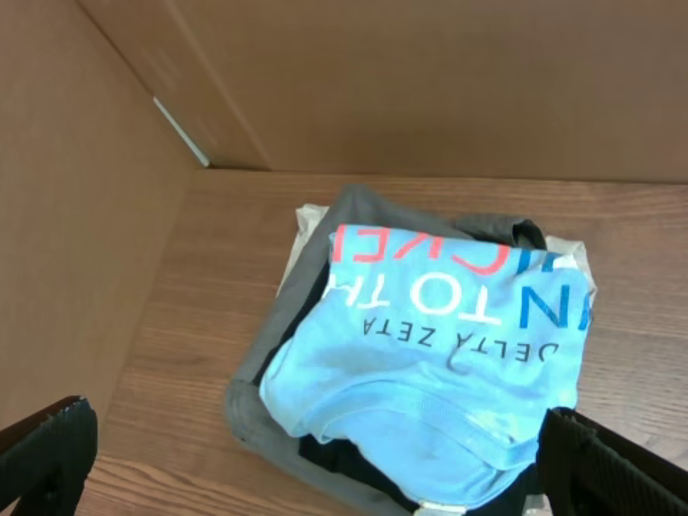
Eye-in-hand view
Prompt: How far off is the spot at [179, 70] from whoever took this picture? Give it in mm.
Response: Close to 473 mm.

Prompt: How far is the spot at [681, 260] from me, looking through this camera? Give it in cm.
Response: That's 46.7 cm.

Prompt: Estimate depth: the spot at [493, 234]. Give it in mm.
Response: It's about 437 mm away.

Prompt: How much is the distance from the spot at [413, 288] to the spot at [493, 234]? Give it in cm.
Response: The distance is about 11.6 cm.

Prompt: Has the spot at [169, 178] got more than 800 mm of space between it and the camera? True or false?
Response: False

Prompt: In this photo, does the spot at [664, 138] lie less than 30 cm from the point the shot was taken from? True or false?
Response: False

